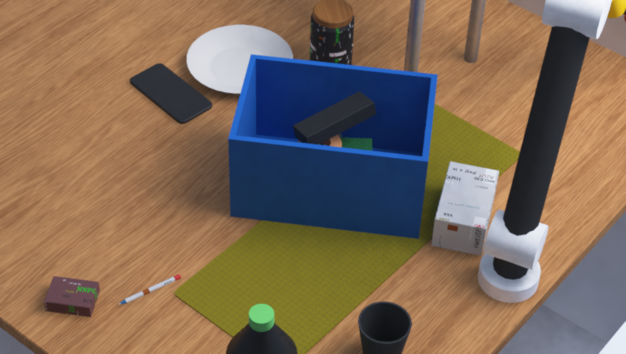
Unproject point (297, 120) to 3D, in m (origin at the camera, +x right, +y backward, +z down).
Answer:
(-0.025, -2.180, -0.094)

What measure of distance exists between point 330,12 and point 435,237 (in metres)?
0.462

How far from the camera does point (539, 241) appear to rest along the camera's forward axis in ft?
6.232

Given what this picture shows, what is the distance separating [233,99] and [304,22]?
251 millimetres

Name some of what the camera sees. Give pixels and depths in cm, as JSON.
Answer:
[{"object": "box", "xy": [71, 296], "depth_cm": 193.6}, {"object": "pen", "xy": [150, 289], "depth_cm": 197.1}]

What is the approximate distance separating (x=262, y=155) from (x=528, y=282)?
0.441 m

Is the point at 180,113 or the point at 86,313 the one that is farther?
the point at 180,113

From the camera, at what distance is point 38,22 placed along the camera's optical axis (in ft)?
7.949

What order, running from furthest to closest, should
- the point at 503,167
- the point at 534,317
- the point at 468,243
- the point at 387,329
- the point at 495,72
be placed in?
the point at 534,317 > the point at 495,72 > the point at 503,167 > the point at 468,243 > the point at 387,329

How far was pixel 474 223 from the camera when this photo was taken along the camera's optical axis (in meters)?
2.003

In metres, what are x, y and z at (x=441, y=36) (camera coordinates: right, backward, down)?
(0.236, -2.424, -0.259)

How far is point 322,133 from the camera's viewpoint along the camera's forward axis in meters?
2.032

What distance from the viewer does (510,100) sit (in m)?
2.303

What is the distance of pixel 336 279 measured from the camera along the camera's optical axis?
1999 millimetres

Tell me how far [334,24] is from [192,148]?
0.322 meters

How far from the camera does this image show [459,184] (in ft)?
6.766

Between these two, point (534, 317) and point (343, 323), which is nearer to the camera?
point (343, 323)

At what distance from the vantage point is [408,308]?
6.450 feet
